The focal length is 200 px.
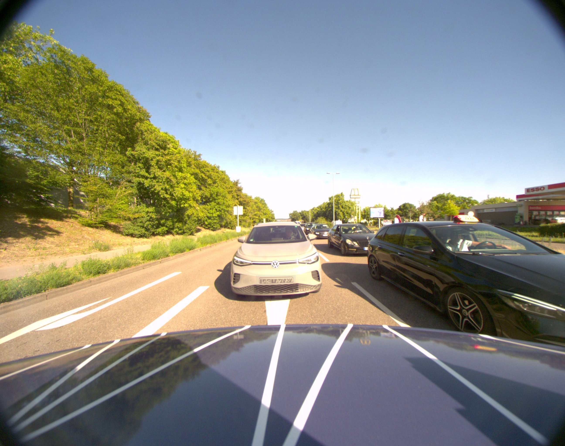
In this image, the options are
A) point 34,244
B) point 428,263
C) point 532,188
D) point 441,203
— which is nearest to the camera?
point 428,263

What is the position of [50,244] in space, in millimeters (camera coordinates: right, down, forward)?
(-11416, 929, 9704)

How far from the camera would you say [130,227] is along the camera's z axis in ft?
47.0

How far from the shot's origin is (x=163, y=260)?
9.06m

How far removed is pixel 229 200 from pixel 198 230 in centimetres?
810

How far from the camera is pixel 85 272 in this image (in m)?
5.70

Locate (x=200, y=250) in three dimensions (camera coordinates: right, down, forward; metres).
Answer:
(-5.31, 1.59, 12.67)

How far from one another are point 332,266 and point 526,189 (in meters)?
39.7

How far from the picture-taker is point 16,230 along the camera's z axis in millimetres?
9430

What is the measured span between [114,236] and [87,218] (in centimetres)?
242

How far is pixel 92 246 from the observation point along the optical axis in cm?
1054

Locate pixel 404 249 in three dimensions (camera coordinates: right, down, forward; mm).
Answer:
(2427, 480, 3996)

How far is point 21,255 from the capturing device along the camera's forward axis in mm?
8145

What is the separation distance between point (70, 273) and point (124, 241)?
820 centimetres

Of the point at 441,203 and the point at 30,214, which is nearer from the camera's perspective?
the point at 30,214

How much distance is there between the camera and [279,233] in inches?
205

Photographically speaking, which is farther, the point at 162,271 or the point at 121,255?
the point at 121,255

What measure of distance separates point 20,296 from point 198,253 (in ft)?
27.1

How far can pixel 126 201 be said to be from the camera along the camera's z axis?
16.5 metres

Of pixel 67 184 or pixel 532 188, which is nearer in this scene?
pixel 67 184

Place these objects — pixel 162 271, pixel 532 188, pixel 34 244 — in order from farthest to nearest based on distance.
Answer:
pixel 532 188
pixel 34 244
pixel 162 271

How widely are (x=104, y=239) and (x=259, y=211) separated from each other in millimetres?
61933

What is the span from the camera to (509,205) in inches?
1430
